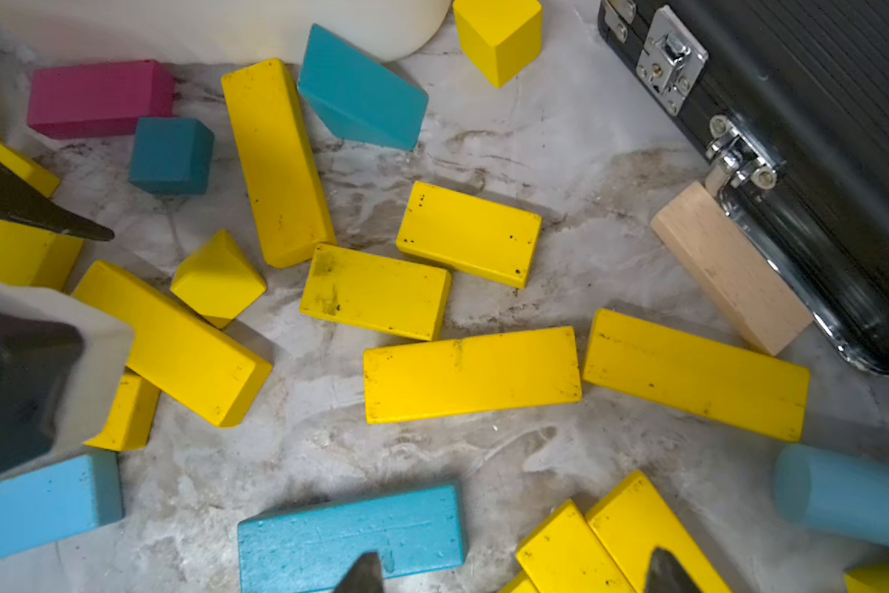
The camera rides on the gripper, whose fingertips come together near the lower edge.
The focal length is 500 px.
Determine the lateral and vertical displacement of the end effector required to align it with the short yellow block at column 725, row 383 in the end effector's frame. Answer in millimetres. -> right 85mm / down 34mm
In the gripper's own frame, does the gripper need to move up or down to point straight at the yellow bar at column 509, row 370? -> down
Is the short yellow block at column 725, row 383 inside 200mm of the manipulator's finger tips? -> yep
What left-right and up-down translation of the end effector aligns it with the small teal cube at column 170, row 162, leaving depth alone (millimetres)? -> left 163mm / up 37mm
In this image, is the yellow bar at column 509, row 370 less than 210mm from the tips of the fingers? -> yep
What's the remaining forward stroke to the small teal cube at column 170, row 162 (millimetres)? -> about 168mm
